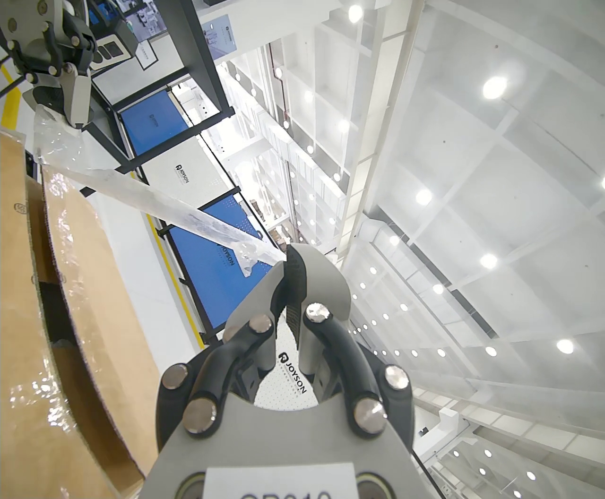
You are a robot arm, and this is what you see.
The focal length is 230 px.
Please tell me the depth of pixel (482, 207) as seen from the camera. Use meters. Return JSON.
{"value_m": 2.964}

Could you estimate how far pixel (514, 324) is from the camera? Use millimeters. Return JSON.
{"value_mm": 3458}

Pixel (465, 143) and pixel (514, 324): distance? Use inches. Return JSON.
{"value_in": 116.9}

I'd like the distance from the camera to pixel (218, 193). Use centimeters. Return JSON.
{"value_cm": 281.0}

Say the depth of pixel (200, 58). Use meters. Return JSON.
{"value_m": 0.578}

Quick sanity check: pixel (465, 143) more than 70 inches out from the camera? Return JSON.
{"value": true}

